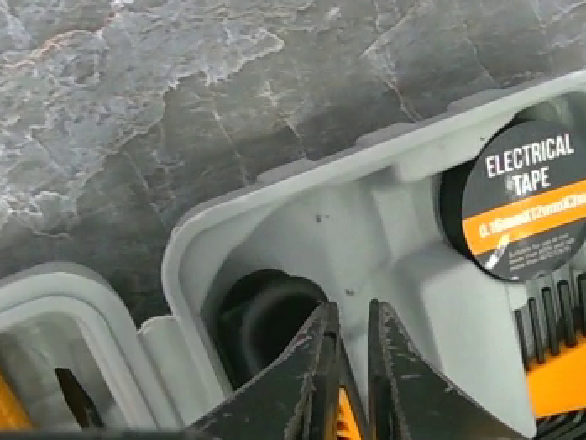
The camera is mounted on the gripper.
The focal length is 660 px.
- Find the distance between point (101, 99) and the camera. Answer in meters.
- 0.149 m
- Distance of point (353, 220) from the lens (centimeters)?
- 16.5 cm
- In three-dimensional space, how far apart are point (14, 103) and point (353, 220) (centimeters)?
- 8.0 cm
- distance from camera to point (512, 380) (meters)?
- 0.175 m
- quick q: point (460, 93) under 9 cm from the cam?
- no
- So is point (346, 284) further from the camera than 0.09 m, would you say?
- yes
